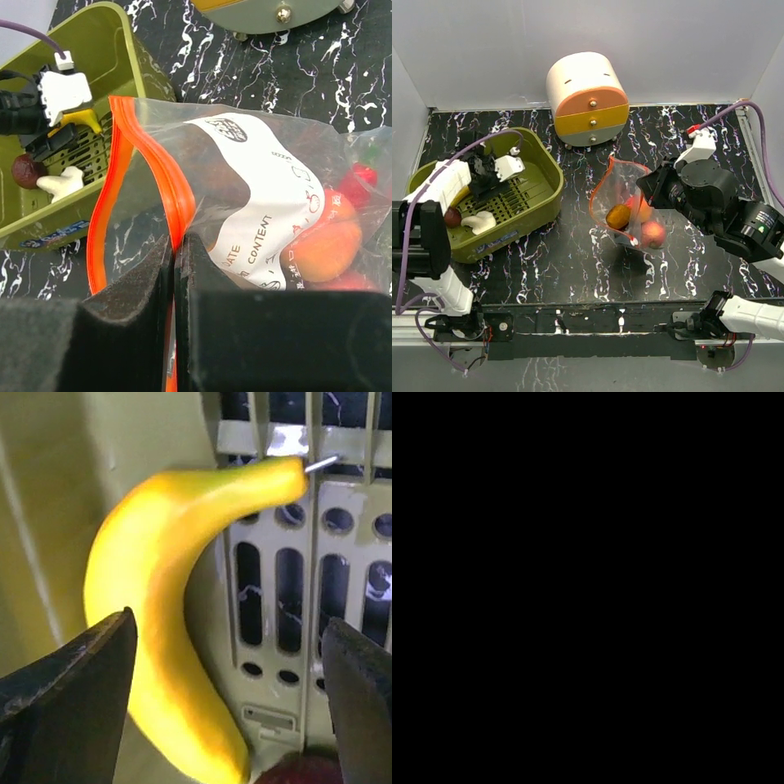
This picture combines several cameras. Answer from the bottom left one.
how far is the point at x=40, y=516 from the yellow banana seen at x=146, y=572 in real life ~3.7 centimeters
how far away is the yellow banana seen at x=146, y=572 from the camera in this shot ~15.9 centimeters
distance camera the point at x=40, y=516 ~15.8 centimeters
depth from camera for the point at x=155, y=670 ~18.3 centimeters
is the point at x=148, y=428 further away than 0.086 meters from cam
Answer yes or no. Yes
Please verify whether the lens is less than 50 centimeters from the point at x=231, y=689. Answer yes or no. Yes
